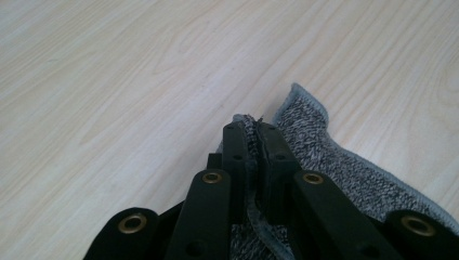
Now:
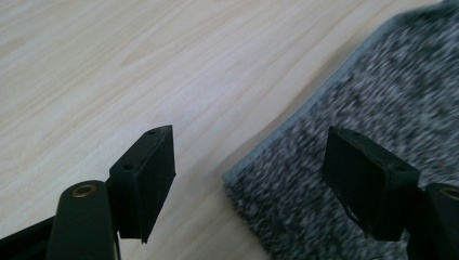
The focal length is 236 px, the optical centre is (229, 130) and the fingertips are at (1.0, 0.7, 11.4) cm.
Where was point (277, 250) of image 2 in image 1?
out of view
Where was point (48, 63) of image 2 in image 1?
[18, 151]
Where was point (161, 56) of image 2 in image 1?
[113, 132]
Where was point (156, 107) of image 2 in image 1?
[111, 178]
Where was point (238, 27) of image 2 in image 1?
[175, 96]
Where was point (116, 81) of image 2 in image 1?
[77, 159]
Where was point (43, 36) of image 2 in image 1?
[12, 126]
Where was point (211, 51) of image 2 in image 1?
[154, 121]
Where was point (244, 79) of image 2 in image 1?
[182, 143]
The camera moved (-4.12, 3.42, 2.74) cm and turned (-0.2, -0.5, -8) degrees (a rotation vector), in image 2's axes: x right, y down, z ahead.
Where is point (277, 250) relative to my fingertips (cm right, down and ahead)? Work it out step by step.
Match in image 1: out of view, so can't triangulate
Estimated depth ≈ 11.3 cm
Right of the camera = (x - centre x) · depth / focal length = (277 - 229) · 11.3 / 236 = 2.3 cm
Down from the camera = (y - centre y) · depth / focal length = (250 - 130) · 11.3 / 236 = 5.7 cm
Offset = (right, down, depth) - fingertips = (2.3, 5.7, 11.3) - (1.0, 0.7, 11.4) = (1.3, 5.0, -0.1) cm
Is that point where the fingertips would close? no
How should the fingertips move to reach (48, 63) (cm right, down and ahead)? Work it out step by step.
Match in image 1: (18, 151)
Lens distortion: small
Without the rotation = (18, 151) rotated by (0.2, 0.5, 8) degrees = (21, 121)
Parallax in y = 121 - 63 = 58 px
Pixels from centre = 121 - 130 = -9 px
Depth = (focal length · move down - pixels from centre · move ahead) / parallax = (236 · 3.42 - (-9) · 2.74) / 58 = (807.12 - (-24.66)) / 58 = 831.78 / 58 = 14.3 cm
Right of the camera = (x - centre x) · depth / focal length = (48 - 229) · 14.3 / 236 = -11.0 cm
Down from the camera = (y - centre y) · depth / focal length = (63 - 130) · 14.3 / 236 = -4.1 cm
Offset = (right, down, depth) - fingertips = (-11.0, -4.1, 14.3) - (1.0, 0.7, 11.4) = (-12.0, -4.8, 2.9) cm
Is that point where the fingertips would close? no
